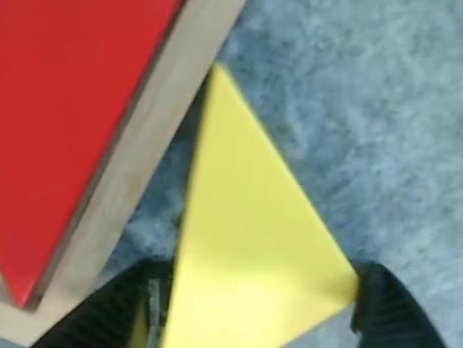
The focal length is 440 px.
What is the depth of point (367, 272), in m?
0.110
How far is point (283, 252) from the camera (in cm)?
10.7
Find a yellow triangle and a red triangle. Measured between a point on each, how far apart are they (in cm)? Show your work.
Yellow triangle: pixel (264, 273), depth ≈ 10.8 cm
Red triangle: pixel (24, 63), depth ≈ 8.8 cm
Offset across the image ≈ 6.7 cm
Depth offset = 10.8 − 8.8 = 2.0 cm
Distance = √(offset across the image² + depth offset²) = √(6.7² + 2.0²) = 7.0 cm
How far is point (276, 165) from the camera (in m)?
0.100
